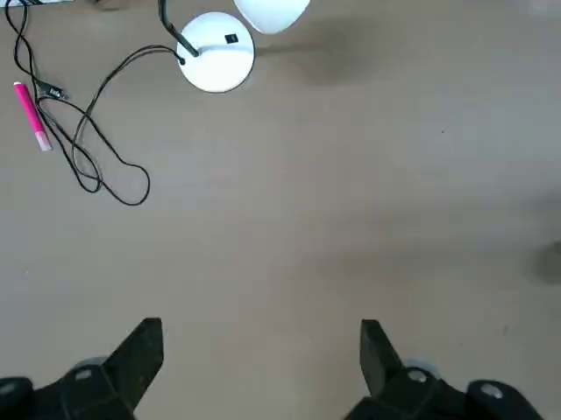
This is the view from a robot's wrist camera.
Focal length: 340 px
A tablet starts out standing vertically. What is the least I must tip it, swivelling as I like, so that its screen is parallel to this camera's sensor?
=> 86°
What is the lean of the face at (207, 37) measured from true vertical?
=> 88°
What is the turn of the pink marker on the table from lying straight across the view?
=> 70°
